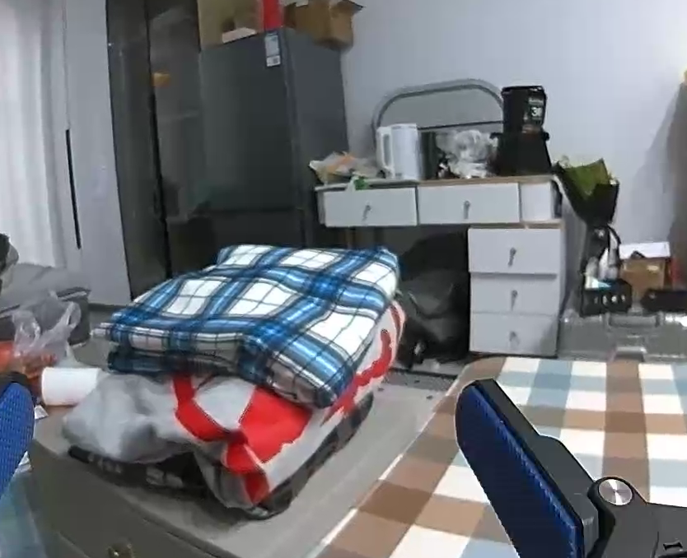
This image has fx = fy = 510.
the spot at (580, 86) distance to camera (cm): 177
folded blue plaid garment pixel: (265, 305)
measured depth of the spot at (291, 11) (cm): 211
